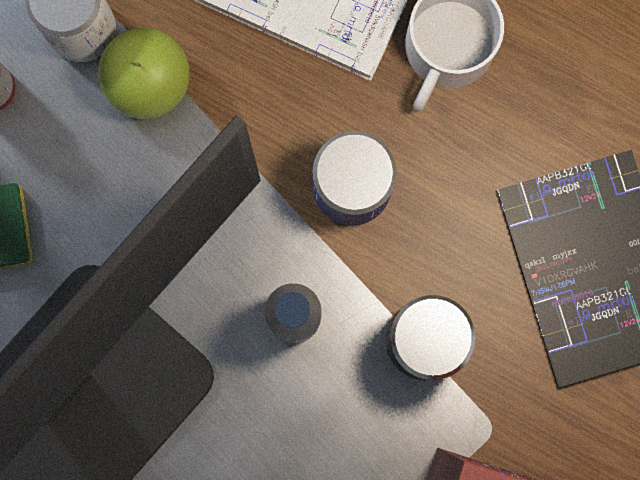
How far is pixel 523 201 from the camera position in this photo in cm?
153.8

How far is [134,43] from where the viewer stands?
4.879ft

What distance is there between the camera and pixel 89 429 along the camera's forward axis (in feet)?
4.99

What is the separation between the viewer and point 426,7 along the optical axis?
1.55 meters

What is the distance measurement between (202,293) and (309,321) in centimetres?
16.1

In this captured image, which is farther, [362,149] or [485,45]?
[485,45]

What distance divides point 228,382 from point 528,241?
309 mm

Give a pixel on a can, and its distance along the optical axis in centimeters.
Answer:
(353, 177), 144.0 centimeters

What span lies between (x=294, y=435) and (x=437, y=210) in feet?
0.82

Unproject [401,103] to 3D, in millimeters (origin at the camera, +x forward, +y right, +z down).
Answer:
(1557, 77, -129)

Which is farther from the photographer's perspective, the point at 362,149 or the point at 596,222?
the point at 596,222

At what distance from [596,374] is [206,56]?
47.2cm

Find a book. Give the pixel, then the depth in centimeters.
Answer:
(581, 263), 153.3 centimeters

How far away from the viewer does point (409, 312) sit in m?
1.43

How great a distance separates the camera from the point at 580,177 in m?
1.54

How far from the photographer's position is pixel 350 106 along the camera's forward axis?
1557 mm

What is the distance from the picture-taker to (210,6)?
156.4 centimetres

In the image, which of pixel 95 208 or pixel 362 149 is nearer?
pixel 362 149

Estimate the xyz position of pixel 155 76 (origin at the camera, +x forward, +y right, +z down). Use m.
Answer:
(1.482, -0.148, -0.147)
